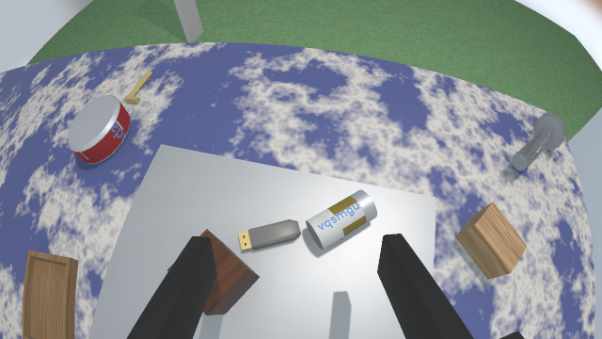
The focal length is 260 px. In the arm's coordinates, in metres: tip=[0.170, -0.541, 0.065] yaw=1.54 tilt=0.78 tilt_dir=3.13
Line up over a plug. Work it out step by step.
Plug: at (269, 234)
Going straight down, the gripper lands at: (299, 275)
Offset right in the picture ≈ -0.023 m
Offset up in the picture ≈ 0.031 m
Picture right, in the arm's axes = (cos(yaw), sin(yaw)) = (cos(1.54), sin(1.54)) = (0.031, 1.000)
Picture up, in the arm's axes = (-sin(yaw), cos(yaw)) = (-1.000, 0.031)
Move = offset right × picture right + offset up × picture up = -0.023 × (0.031, 1.000) + 0.031 × (-1.000, 0.031) = (-0.032, -0.022) m
Goal = tip + move = (0.170, -0.541) + (-0.032, -0.022) = (0.138, -0.563) m
Distance to move = √((-0.032)² + (-0.022)²) = 0.039 m
Lined up already (within 0.02 m)? 0.039 ≥ 0.02, so no
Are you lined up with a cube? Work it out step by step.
Cube: at (227, 278)
Going straight down, the gripper lands at: (299, 275)
Offset right in the picture ≈ -0.045 m
Offset up in the picture ≈ -0.006 m
Picture right, in the arm's axes = (cos(yaw), sin(yaw)) = (cos(1.54), sin(1.54)) = (0.031, 1.000)
Picture up, in the arm's axes = (-sin(yaw), cos(yaw)) = (-1.000, 0.031)
Move = offset right × picture right + offset up × picture up = -0.045 × (0.031, 1.000) + (-0.006) × (-1.000, 0.031) = (0.005, -0.045) m
Goal = tip + move = (0.170, -0.541) + (0.005, -0.045) = (0.175, -0.586) m
Distance to move = √(0.005² + (-0.045)²) = 0.045 m
Lined up (within 0.02 m)? 0.045 ≥ 0.02, so no
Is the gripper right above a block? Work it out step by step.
Block: at (492, 242)
Going straight down, the gripper lands at: (299, 275)
Offset right in the picture ≈ 0.154 m
Offset up in the picture ≈ 0.005 m
Picture right, in the arm's axes = (cos(yaw), sin(yaw)) = (cos(1.54), sin(1.54)) = (0.031, 1.000)
Picture up, in the arm's axes = (-sin(yaw), cos(yaw)) = (-1.000, 0.031)
Move = offset right × picture right + offset up × picture up = 0.154 × (0.031, 1.000) + 0.005 × (-1.000, 0.031) = (0.000, 0.154) m
Goal = tip + move = (0.170, -0.541) + (0.000, 0.154) = (0.170, -0.387) m
Distance to move = √(0.000² + 0.154²) = 0.154 m
Lined up (within 0.02 m)? 0.154 ≥ 0.02, so no
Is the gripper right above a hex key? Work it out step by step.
Hex key: at (137, 88)
Going straight down, the gripper lands at: (299, 275)
Offset right in the picture ≈ -0.216 m
Offset up in the picture ≈ 0.223 m
Picture right, in the arm's axes = (cos(yaw), sin(yaw)) = (cos(1.54), sin(1.54)) = (0.031, 1.000)
Picture up, in the arm's axes = (-sin(yaw), cos(yaw)) = (-1.000, 0.031)
Move = offset right × picture right + offset up × picture up = -0.216 × (0.031, 1.000) + 0.223 × (-1.000, 0.031) = (-0.230, -0.209) m
Goal = tip + move = (0.170, -0.541) + (-0.230, -0.209) = (-0.060, -0.750) m
Distance to move = √((-0.230)² + (-0.209)²) = 0.311 m
Lined up (within 0.02 m)? 0.311 ≥ 0.02, so no
